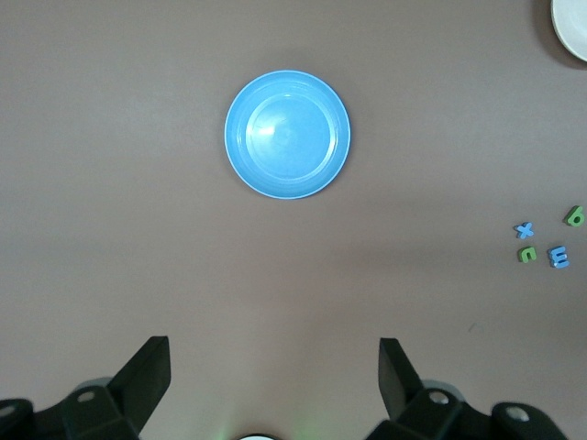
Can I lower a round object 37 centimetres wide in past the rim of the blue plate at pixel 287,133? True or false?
false
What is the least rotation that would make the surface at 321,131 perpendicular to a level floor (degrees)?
84
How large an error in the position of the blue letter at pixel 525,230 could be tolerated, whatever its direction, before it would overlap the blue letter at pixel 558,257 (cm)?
4
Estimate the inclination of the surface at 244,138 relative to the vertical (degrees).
71
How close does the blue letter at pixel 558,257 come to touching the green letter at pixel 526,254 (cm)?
2
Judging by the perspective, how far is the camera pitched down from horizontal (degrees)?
79
